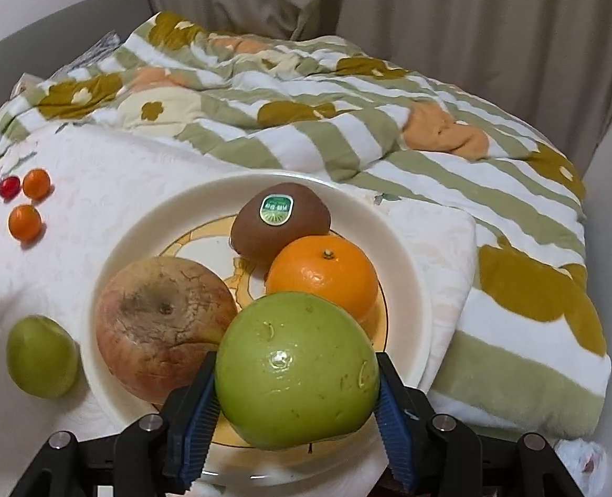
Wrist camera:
Input: From where the camera stands, is the point at column 211, row 306 or the point at column 251, row 85 closer?
Output: the point at column 211, row 306
Input: camera distance: the point at column 450, row 222 less than the point at column 146, row 369? True or false?
Output: false
Input: Can you tell how far the point at column 275, row 8 is from the camera?
Output: 1.071 metres
Input: what is distance of the point at column 364, row 119 to the camera
Output: 0.618 metres
Input: How far back from the lens is the point at column 208, row 377?
Output: 0.095 metres
Input: Any idea how far the point at column 364, row 119 is from the point at column 146, row 369?
Output: 0.626 metres
